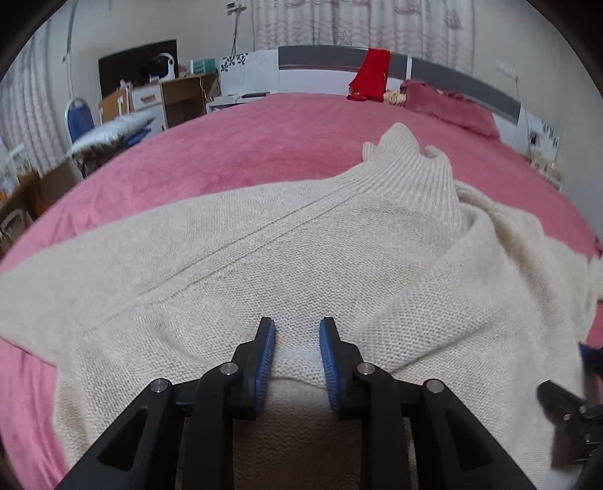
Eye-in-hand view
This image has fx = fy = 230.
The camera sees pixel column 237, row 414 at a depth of 63 millimeters.
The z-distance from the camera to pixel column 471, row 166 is 351 millimeters.
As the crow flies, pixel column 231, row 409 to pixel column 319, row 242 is 121 millimeters.
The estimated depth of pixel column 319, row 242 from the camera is 160 millimeters.
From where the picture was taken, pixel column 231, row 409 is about 63 millimeters away.
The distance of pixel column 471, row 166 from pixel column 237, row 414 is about 541 millimeters.
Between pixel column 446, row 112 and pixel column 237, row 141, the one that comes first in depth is pixel column 237, row 141.
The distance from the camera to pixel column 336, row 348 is 92 millimeters.
